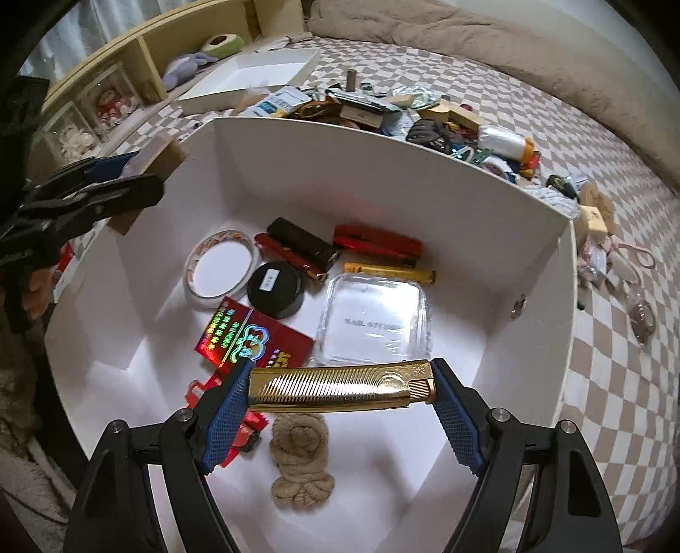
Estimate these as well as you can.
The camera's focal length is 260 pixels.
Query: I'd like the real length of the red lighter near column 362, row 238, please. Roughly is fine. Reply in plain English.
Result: close to 8 centimeters
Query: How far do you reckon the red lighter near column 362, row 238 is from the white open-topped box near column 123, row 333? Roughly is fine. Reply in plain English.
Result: 26 centimeters or so.
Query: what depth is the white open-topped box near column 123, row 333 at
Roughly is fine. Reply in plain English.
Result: It's 20 centimeters away.
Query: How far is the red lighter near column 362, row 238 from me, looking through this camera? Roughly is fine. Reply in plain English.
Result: 23 centimeters or so.
